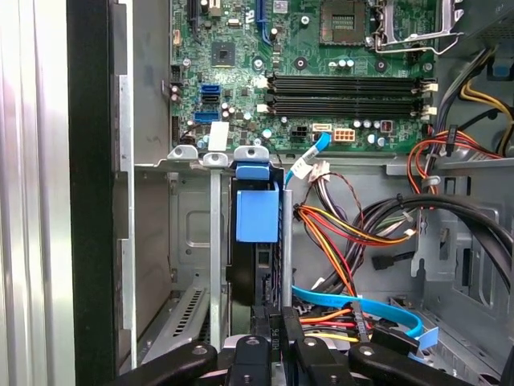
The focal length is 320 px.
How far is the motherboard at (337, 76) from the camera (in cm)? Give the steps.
True size ≈ 24.2 cm
Edge pixels: (170, 76), (431, 76)
Size in the image = 431 − 170 = 261 px
Depth = focal length × true size ÷ size in the image = 320 × 24.2 ÷ 261 = 29.7 cm
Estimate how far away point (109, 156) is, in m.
0.143
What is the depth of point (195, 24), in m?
0.284
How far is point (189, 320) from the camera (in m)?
0.235
